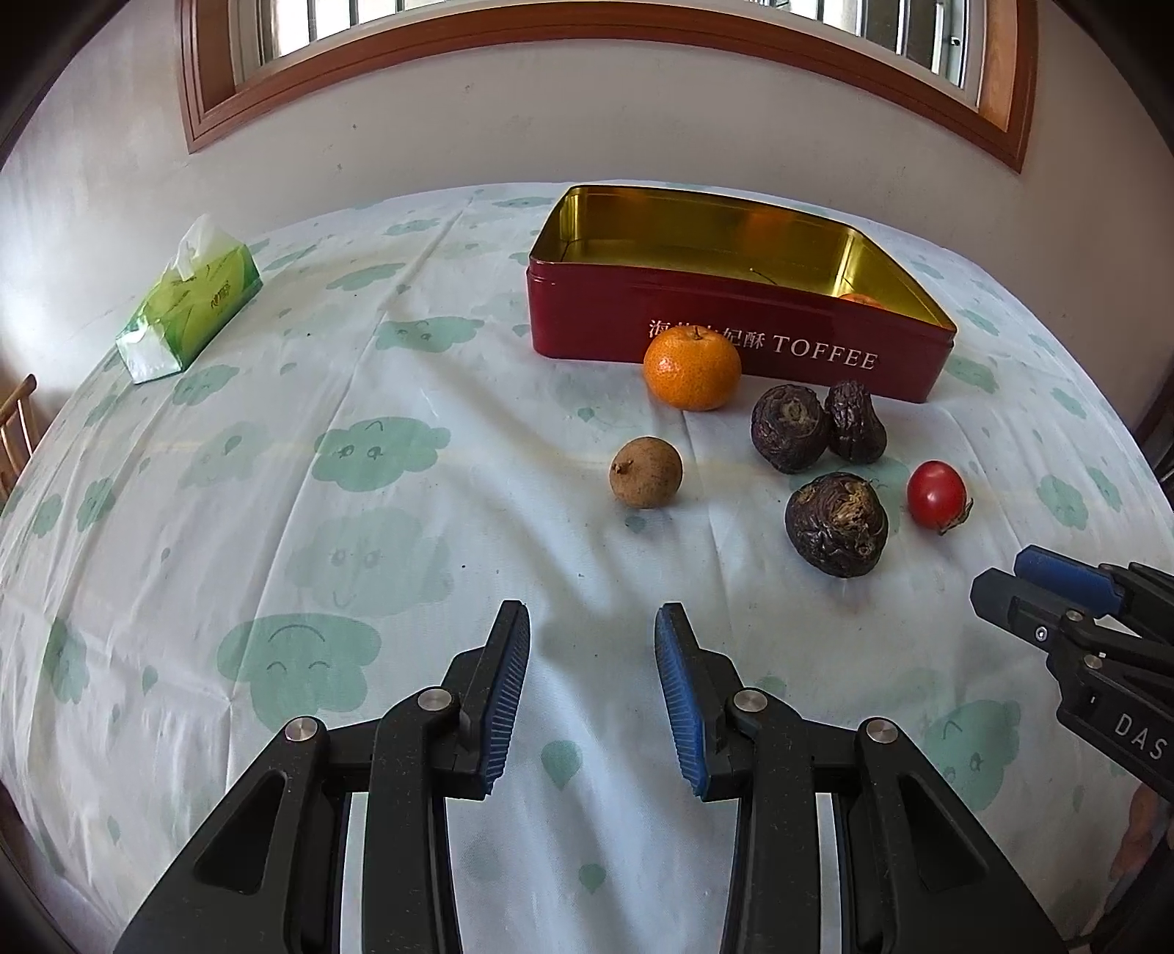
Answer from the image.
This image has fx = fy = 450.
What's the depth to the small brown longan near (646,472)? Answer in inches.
approximately 5.8in
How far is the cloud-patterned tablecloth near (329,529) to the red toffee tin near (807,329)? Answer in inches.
approximately 9.0in
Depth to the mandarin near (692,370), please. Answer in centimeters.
approximately 17.4cm
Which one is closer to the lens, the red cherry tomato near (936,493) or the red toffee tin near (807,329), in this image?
the red cherry tomato
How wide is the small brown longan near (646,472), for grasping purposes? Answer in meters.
approximately 0.026m
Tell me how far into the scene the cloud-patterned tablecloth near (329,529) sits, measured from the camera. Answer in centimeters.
approximately 15.5cm
